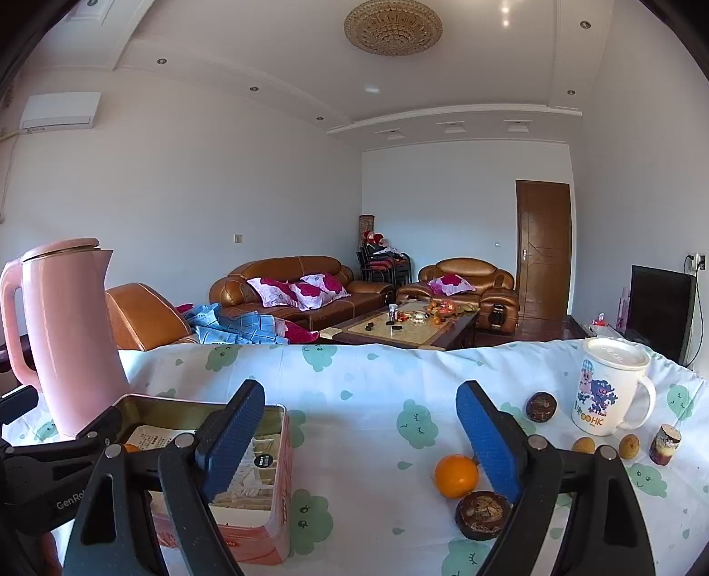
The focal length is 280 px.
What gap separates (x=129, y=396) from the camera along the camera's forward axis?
21.7cm

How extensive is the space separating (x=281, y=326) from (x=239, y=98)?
2.783m

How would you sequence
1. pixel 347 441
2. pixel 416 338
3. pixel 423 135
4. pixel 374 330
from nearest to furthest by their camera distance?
pixel 347 441
pixel 416 338
pixel 374 330
pixel 423 135

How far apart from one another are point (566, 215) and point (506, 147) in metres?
1.391

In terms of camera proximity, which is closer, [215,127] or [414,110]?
[215,127]

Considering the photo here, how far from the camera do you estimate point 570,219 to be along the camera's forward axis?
3.157 meters

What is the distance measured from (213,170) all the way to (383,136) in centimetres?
272.7

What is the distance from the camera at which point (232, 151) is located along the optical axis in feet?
8.470

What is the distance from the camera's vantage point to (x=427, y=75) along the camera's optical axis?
2334mm

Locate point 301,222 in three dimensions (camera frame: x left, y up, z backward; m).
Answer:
(0.700, 0.873, -3.570)

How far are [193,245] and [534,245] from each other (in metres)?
4.399

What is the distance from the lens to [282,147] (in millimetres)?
3191

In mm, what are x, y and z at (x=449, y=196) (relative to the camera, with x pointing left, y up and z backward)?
(-1493, 1461, -4070)

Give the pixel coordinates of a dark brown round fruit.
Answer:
[483, 514]

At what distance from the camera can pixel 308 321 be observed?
229.1 centimetres

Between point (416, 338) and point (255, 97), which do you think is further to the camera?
point (255, 97)

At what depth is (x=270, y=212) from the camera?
3.137m

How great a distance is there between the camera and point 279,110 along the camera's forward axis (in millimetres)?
3035
